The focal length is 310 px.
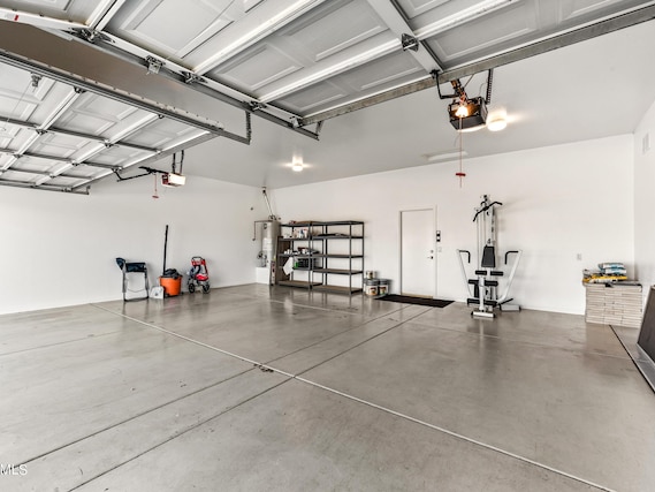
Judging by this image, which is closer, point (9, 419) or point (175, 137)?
point (9, 419)

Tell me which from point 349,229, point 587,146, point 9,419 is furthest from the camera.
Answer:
point 349,229

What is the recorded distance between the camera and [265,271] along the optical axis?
971 cm

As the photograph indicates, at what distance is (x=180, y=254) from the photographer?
800 centimetres

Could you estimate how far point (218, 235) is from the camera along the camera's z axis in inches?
350

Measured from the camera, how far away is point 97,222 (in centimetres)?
654

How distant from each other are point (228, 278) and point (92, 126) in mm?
6484

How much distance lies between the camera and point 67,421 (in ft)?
7.17

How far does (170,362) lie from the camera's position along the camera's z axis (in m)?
3.30

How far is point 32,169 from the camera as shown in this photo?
180 inches

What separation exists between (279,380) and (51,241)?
6.07m

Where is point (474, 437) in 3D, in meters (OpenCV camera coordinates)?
(0.97, 1.27, 2.11)

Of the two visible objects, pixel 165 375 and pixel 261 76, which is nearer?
pixel 261 76

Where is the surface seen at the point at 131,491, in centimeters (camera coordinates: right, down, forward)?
(-101, 126, 155)

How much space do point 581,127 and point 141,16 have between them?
239 inches

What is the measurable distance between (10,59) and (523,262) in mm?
7391

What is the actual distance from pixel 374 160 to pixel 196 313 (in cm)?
483

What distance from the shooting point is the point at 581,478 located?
5.75 ft

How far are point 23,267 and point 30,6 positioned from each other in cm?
607

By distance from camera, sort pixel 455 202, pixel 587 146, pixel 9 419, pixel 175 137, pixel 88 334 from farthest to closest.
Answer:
pixel 455 202, pixel 587 146, pixel 88 334, pixel 175 137, pixel 9 419

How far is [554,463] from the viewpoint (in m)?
1.87

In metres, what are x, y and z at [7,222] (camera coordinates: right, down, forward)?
(-5.94, -0.43, 5.47)

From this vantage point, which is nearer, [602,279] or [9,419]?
[9,419]
